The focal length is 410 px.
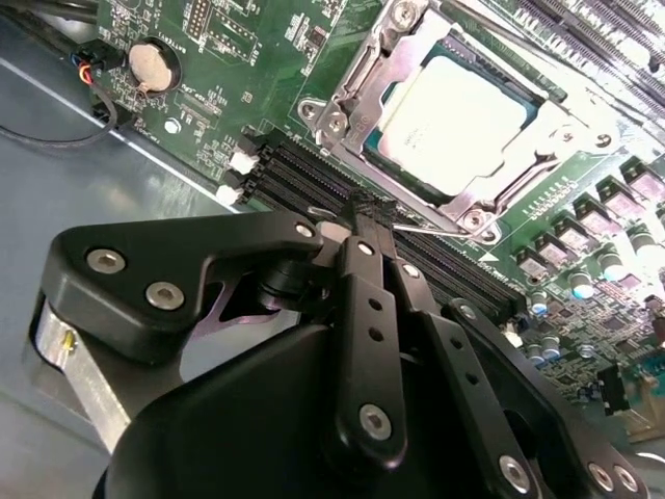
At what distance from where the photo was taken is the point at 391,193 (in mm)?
181

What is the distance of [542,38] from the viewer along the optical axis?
5.09 inches

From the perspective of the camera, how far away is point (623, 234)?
6.42 inches

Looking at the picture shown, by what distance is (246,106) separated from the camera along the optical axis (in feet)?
0.579

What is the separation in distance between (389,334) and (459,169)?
0.095 meters

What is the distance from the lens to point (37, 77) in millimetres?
194

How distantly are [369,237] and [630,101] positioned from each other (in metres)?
0.096

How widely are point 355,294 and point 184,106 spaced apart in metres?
0.139

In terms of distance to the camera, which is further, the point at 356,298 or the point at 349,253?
the point at 349,253

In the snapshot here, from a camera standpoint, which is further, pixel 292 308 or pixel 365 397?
pixel 292 308

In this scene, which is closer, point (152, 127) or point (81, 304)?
point (81, 304)

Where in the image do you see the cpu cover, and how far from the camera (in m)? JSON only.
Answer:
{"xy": [358, 68], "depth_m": 0.147}

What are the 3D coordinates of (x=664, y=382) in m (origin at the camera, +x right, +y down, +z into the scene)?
(0.157, 0.063, 0.192)

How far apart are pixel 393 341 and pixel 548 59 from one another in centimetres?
11.0

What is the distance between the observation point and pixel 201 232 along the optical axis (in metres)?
0.091

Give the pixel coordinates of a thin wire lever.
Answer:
(417, 229)

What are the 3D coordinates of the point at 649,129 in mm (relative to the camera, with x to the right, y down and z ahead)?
(107, -40, 137)

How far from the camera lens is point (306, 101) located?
16.6cm

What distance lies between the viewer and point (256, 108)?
17.6 cm
